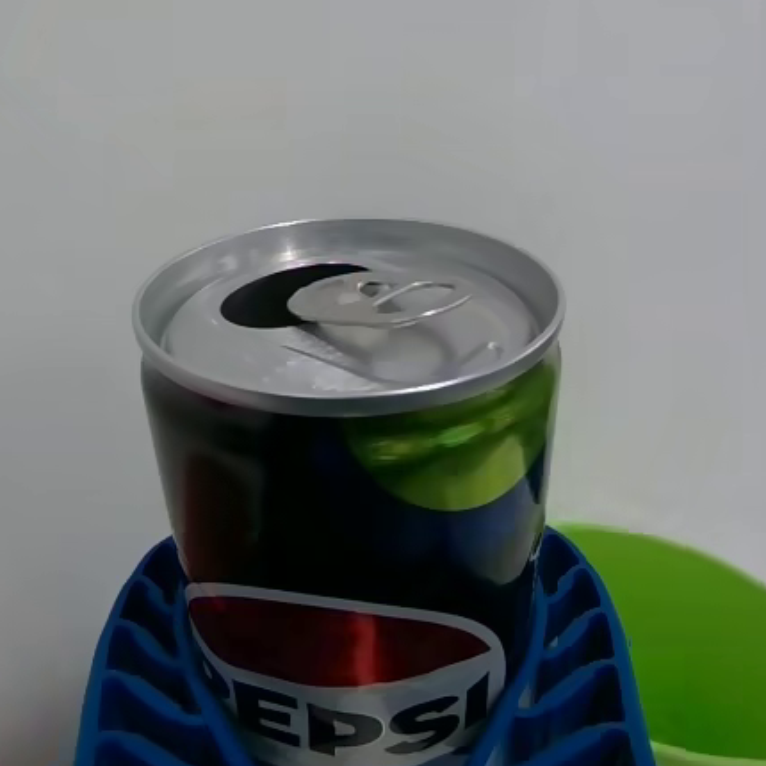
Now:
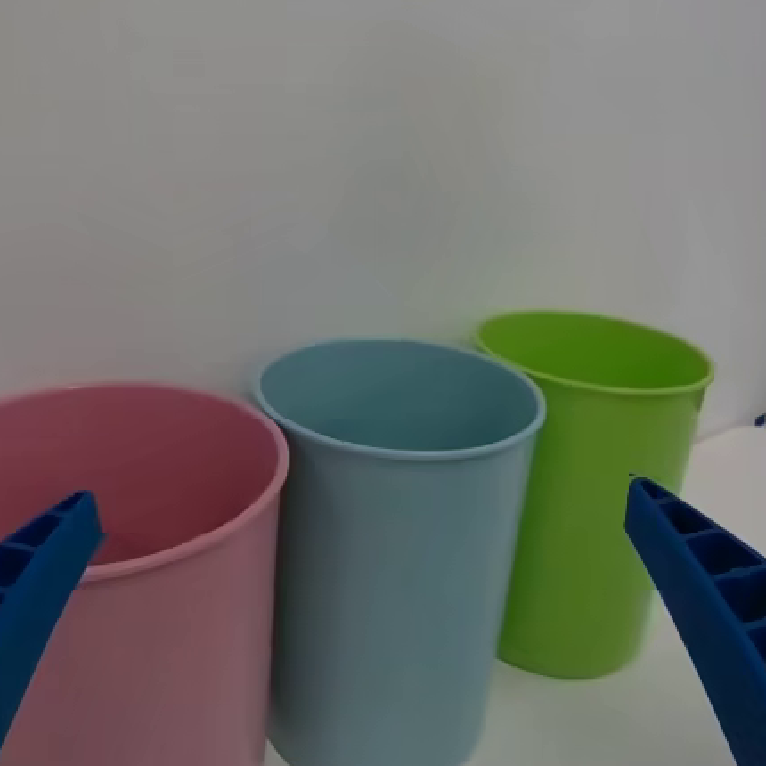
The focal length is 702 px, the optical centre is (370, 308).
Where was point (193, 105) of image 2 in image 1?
[18, 286]
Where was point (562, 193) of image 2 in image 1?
[603, 363]
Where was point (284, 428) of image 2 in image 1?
out of view
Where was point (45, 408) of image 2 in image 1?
out of view
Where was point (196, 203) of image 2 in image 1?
[26, 438]
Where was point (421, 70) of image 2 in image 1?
[409, 212]
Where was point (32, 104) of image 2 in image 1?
out of view
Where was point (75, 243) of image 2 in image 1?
out of view
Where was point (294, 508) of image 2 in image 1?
out of view
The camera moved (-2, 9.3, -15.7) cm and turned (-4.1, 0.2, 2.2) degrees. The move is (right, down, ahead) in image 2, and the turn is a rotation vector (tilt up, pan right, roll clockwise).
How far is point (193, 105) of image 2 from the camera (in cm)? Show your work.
Match in image 1: (18, 286)
Lens distortion: small
With the camera's turn undone = (18, 286) rotated by (4.1, -0.2, -2.2) degrees = (12, 249)
Shift in x = 12 - 193 = -181 px
Pixels from centre = 12 - 370 = -358 px
Depth = (focal length * move right - pixels from centre * move ahead) / shift = (702 * (-2) - (-358) * (-15.7)) / (-181) = (-1404 - 5620.6) / (-181) = -7024.6 / (-181) = 38.8 cm
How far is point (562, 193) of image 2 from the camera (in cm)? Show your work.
Match in image 1: (603, 363)
Lens distortion: small
With the camera's turn undone = (603, 363) rotated by (4.1, -0.2, -2.2) degrees = (601, 304)
Shift in y = 304 - 193 = 111 px
Pixels from centre = 304 - 308 = -4 px
Depth = (focal length * move down - pixels from centre * move ahead) / shift = (702 * 9.3 - (-4) * (-15.7)) / 111 = (6528.6 - 62.8) / 111 = 6465.8 / 111 = 58.3 cm
